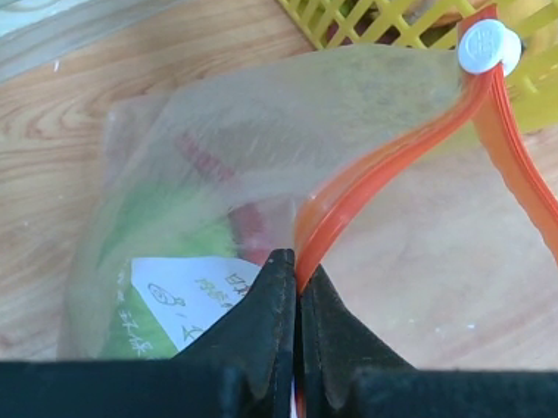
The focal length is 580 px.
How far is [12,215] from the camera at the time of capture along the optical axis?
35.2 cm

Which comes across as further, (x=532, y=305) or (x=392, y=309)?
(x=532, y=305)

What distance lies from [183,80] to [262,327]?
32.2cm

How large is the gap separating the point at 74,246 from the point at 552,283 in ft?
1.143

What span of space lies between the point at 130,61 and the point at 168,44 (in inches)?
1.13

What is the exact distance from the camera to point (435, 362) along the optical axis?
1.317 feet

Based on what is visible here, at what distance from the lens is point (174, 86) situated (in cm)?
39.1

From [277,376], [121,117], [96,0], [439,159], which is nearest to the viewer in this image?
[277,376]

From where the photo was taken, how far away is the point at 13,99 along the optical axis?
36.4 centimetres

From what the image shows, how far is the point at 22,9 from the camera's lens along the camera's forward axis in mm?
323

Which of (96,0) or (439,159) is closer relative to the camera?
(96,0)

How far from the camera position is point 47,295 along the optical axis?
34.9cm

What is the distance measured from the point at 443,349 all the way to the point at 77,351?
24.4cm

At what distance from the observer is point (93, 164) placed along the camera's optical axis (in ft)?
1.212

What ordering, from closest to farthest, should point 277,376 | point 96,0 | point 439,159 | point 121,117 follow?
point 277,376
point 96,0
point 121,117
point 439,159

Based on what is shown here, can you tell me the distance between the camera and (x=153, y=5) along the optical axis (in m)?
0.384

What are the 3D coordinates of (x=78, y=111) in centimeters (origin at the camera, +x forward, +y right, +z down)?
(37.3, -12.9, -6.3)

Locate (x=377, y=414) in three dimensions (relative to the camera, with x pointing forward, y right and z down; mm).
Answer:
(34, 6, 12)

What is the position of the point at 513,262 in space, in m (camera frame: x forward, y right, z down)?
(0.431, 0.178, 0.041)

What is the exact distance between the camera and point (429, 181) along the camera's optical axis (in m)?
0.427

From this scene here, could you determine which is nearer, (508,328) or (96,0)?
(96,0)

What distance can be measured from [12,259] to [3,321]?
36 mm
